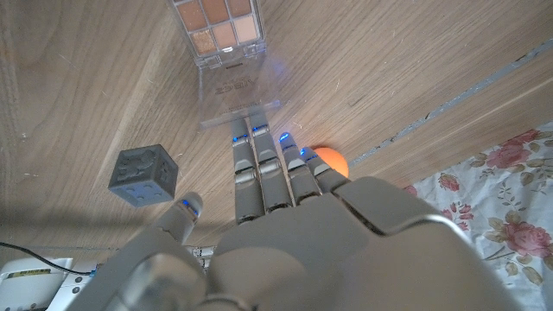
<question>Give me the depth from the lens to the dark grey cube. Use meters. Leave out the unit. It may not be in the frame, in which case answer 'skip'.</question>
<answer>0.239</answer>
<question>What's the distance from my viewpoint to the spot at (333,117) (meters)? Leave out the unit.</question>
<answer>0.282</answer>
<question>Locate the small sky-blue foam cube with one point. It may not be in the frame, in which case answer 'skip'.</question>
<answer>skip</answer>
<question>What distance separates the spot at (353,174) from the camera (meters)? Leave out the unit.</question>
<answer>0.428</answer>
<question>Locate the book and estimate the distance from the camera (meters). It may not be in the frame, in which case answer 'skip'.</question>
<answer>skip</answer>
